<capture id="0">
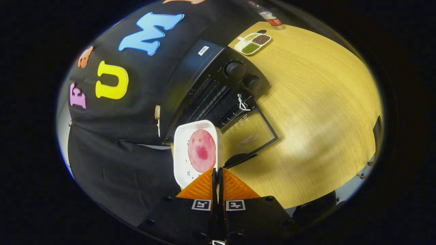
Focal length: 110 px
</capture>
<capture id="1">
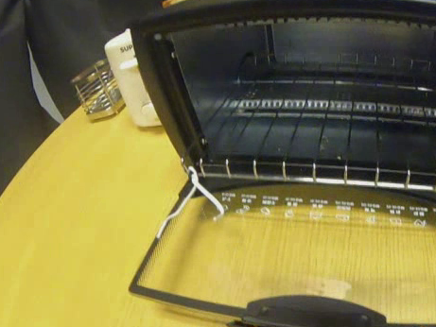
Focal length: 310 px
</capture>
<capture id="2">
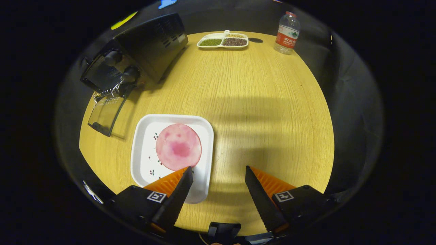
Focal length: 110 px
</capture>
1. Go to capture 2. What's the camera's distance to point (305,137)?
approximately 15.0 cm
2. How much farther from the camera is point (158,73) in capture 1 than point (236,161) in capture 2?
6.2 cm
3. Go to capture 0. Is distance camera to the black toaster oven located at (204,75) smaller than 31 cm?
yes
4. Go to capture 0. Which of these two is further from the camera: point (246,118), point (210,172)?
point (246,118)
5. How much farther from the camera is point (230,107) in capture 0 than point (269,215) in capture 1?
5.9 cm
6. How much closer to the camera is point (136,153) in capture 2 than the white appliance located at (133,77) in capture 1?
20.1 cm
